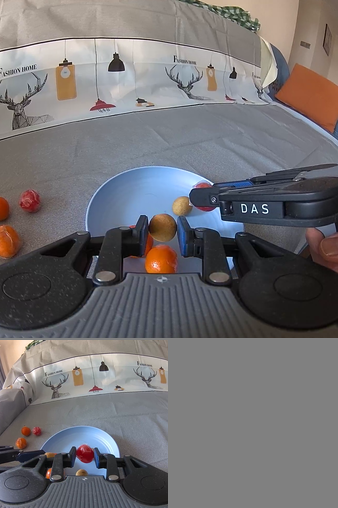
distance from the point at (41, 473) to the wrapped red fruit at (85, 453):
7.5 cm
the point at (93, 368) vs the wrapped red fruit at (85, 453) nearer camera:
the wrapped red fruit at (85, 453)
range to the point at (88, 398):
47.2 cm
